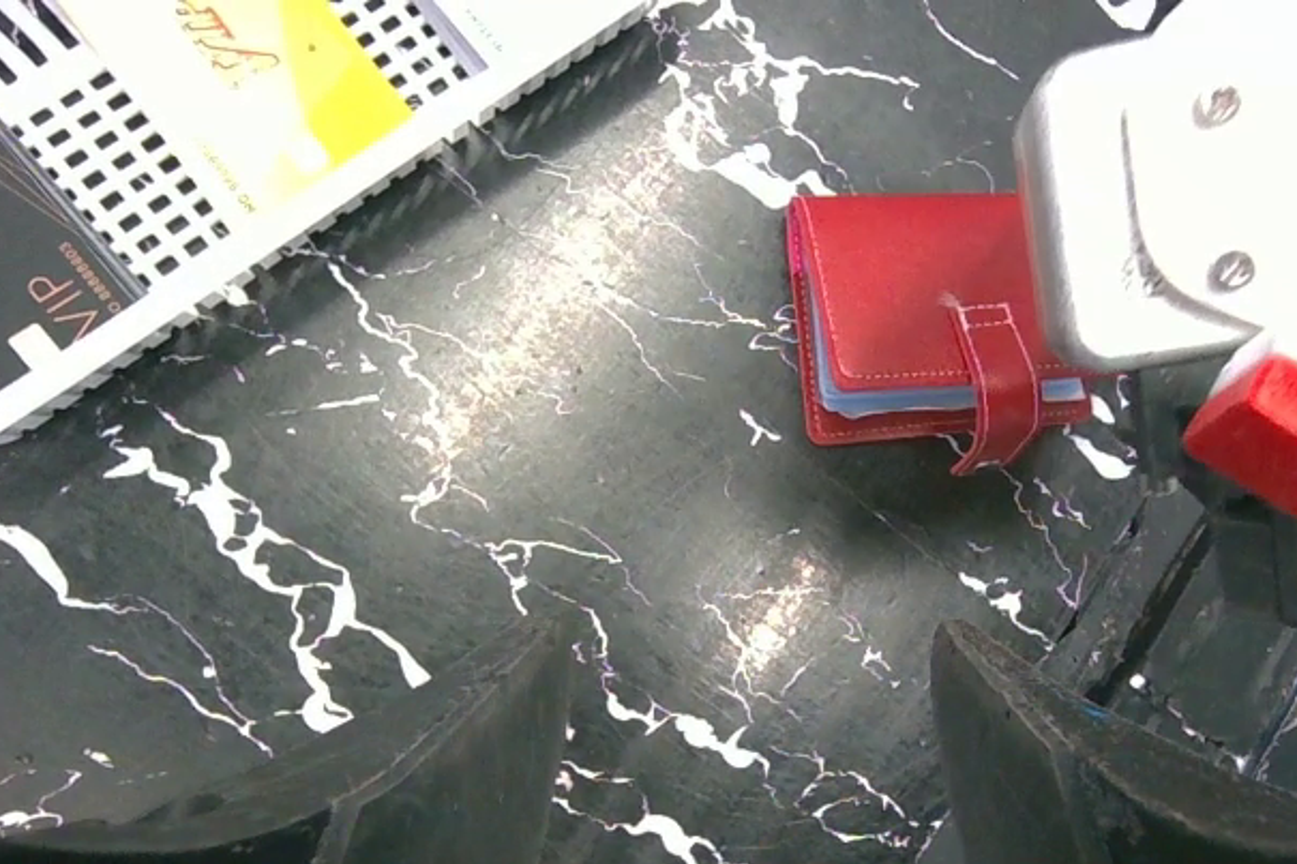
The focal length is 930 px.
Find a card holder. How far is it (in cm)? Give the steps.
Position in the image: (931, 363)
Edge pixels: (926, 195), (948, 434)
Size in pixels = √((948 − 926)² + (434 − 195)²) = 240 px
Physical size ≈ 7.9 cm
Depth = focal length × physical size / size in pixels = 930 × 7.9 / 240 = 30.6 cm
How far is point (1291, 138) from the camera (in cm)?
10.9
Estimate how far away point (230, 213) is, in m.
0.25
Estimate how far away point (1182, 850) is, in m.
0.06
